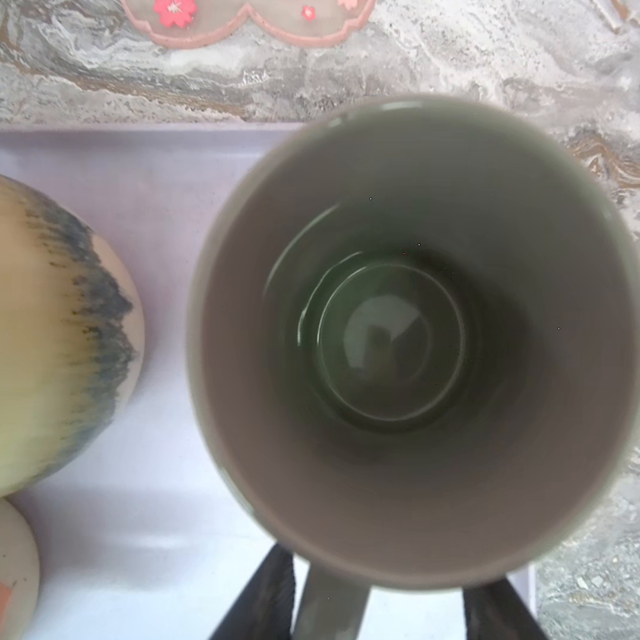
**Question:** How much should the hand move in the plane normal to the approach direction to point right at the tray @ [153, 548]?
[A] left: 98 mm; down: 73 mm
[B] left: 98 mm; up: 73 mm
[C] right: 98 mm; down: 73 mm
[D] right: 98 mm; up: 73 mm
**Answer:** A

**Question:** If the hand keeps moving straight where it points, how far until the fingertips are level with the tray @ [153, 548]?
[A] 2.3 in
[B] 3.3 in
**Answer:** A

